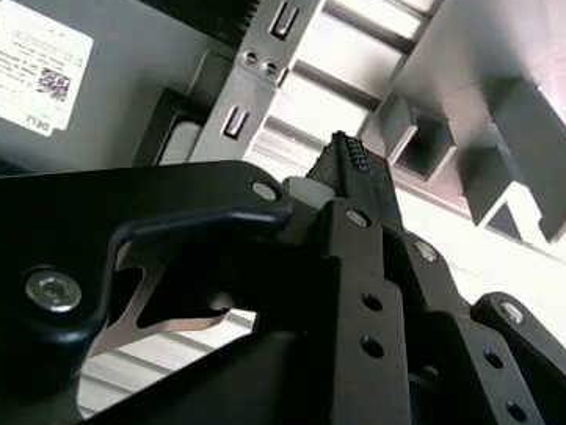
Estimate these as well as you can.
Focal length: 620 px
Relative to the camera, point (287, 218) sits at a depth of 12 cm.
The z-distance from the camera to point (60, 93) is 22 cm.
Measured in 3D, the distance from point (174, 419) to point (60, 93) is 17 cm.
From where the picture was taken, point (420, 54) is about 35 cm away.
As the crow flies, point (279, 110) to point (287, 218) is 28 cm.
Looking at point (279, 110) and point (65, 284), what sits nearer the lens is point (65, 284).
